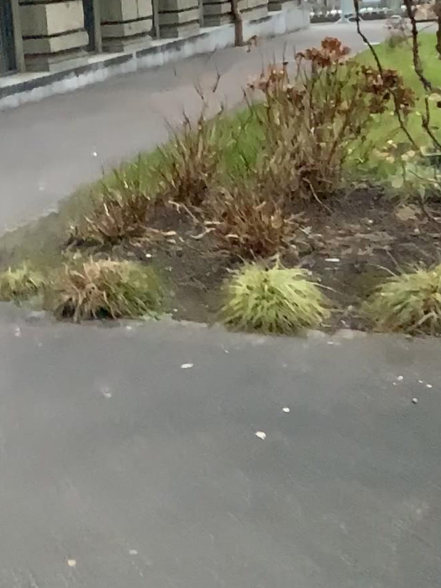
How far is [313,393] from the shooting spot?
13.1ft

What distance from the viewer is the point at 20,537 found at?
9.95 feet

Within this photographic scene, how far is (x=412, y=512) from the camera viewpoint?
10.3 ft

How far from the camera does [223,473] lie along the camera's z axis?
339 cm

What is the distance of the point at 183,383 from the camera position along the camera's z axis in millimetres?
4124

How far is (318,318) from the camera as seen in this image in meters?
4.69

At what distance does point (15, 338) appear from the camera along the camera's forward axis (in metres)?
4.69
